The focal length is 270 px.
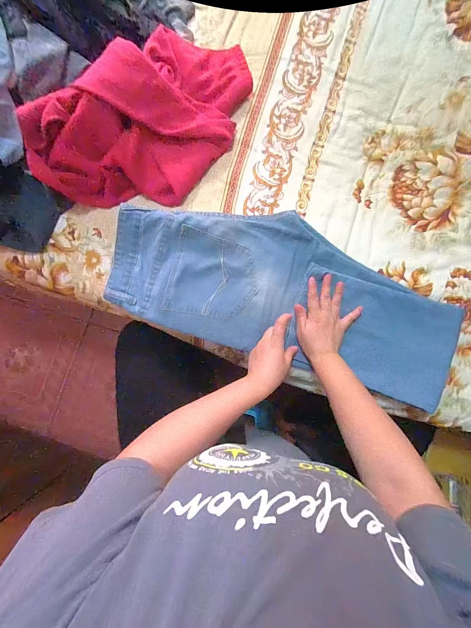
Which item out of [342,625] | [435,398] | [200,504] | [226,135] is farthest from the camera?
[226,135]

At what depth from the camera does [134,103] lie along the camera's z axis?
1.507ft

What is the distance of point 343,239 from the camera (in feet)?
1.740

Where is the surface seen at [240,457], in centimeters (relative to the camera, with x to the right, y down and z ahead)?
(0.5, 15.5, 29.3)

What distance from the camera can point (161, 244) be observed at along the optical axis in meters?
0.498

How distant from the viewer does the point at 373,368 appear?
1.637 ft

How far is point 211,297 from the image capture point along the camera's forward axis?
0.506 m

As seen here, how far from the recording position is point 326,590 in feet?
0.632

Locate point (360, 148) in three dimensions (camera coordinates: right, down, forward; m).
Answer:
(0.256, -0.339, 0.554)

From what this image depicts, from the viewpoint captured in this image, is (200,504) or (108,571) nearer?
(108,571)

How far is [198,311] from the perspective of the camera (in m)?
0.502

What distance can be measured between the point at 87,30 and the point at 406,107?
61.8 centimetres

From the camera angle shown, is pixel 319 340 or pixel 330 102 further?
pixel 330 102

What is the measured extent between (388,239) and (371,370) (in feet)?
0.849

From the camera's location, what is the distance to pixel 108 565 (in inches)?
7.29

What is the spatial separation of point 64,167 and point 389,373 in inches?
27.07

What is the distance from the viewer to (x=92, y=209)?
527 mm

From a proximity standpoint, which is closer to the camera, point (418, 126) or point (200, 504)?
point (200, 504)

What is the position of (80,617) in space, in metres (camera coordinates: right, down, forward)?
(-0.090, 0.177, 0.157)

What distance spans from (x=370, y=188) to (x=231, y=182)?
11.13 inches

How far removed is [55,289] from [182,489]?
0.476 metres

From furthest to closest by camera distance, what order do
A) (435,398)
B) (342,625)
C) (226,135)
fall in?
1. (226,135)
2. (435,398)
3. (342,625)

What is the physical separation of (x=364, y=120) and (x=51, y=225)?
66.2 centimetres
